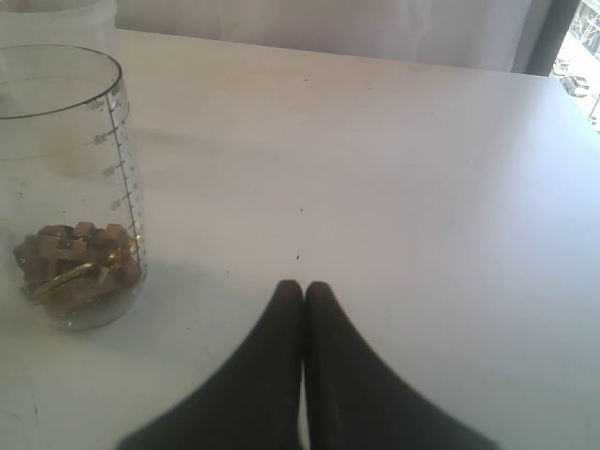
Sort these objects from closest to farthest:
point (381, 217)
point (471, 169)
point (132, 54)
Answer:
point (381, 217) < point (471, 169) < point (132, 54)

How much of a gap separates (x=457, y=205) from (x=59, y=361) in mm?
323

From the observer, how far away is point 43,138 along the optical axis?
20.0 cm

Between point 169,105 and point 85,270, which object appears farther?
point 169,105

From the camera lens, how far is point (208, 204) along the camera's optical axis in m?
0.392

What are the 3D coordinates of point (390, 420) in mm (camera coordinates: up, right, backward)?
(-28, 12, -60)

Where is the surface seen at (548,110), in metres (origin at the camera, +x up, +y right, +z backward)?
(0.116, 0.308, -0.574)

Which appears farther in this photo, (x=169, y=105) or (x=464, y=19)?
(x=464, y=19)

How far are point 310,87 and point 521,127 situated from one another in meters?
0.257

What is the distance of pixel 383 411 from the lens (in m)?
0.063

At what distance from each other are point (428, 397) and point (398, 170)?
0.779 ft

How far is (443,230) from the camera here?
0.381 m

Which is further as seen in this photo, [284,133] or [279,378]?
[284,133]

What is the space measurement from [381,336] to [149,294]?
0.155 metres

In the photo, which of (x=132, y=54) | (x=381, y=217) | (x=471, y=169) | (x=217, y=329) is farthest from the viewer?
(x=132, y=54)

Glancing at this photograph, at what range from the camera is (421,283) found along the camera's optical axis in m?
0.331

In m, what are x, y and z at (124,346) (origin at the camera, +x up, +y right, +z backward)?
(-0.085, -0.105, -0.279)

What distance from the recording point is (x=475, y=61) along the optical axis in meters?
0.700

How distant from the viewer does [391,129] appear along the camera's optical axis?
1.693ft

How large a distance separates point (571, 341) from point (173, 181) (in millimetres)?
329

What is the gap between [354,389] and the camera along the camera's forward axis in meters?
0.070

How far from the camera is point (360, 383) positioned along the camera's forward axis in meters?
0.071

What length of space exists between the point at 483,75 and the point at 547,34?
11.6 centimetres
